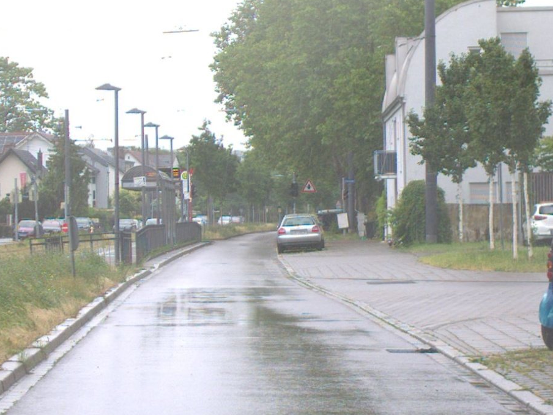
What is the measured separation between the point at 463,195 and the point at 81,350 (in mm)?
58184

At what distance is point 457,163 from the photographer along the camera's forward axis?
72.2 metres

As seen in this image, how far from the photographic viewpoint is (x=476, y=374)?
63.1ft

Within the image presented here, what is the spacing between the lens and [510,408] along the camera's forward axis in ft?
53.9

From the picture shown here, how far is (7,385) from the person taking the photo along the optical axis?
1646cm

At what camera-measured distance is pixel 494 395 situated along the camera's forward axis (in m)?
17.6

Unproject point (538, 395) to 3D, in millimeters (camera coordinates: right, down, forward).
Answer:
(2156, 1534, 17312)

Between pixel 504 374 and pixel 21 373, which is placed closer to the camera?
pixel 21 373

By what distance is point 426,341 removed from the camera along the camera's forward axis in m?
24.0

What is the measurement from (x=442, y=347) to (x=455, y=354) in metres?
0.67

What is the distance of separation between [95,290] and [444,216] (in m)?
43.3

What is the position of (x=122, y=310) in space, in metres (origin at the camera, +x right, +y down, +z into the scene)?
(-2.30, 1.53, 31.18)

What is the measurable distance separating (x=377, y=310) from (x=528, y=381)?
1283 centimetres

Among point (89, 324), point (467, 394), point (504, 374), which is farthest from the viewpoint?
point (89, 324)

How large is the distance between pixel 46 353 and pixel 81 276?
14094 mm

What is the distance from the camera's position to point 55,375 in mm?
18522

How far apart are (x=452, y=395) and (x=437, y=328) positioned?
8.17m

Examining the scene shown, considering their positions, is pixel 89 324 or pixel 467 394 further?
pixel 89 324

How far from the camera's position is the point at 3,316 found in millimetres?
24224

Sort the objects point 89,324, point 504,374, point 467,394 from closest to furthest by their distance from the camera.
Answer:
point 467,394 → point 504,374 → point 89,324

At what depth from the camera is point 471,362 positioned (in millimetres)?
21219

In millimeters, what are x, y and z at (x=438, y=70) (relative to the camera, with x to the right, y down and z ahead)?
(6135, -5160, 79897)
